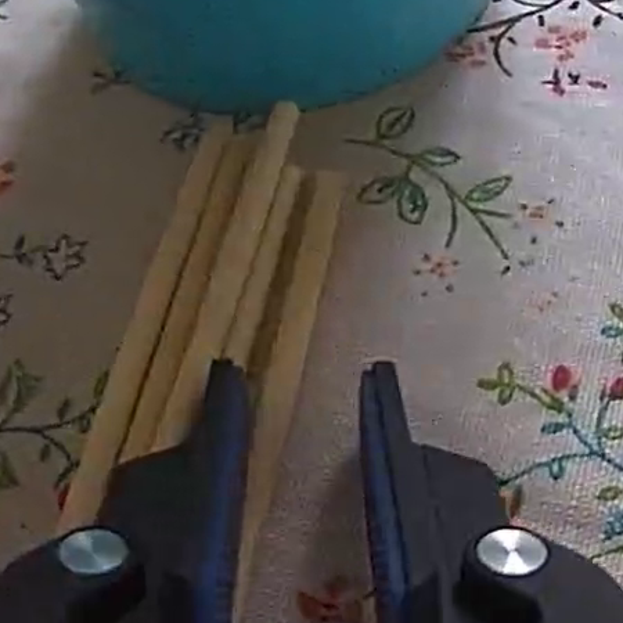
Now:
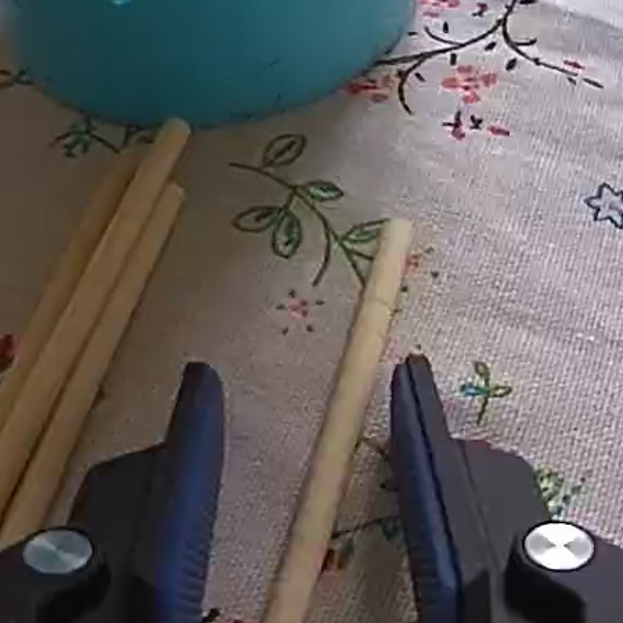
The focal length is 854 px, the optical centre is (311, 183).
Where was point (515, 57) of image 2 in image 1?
[600, 13]
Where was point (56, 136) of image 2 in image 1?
[163, 131]
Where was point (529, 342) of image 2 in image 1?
out of view
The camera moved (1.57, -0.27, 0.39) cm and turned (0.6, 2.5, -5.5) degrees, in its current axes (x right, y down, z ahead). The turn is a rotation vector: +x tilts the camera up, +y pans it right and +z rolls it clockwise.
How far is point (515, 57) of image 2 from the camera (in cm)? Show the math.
Same point in image 1: (600, 13)
Lens distortion: too large to triangulate
Depth by eye ≈ 17.9 cm
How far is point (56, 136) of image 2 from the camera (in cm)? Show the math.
Same point in image 1: (163, 131)
Lens distortion: too large to triangulate
Depth by eye ≈ 17.3 cm
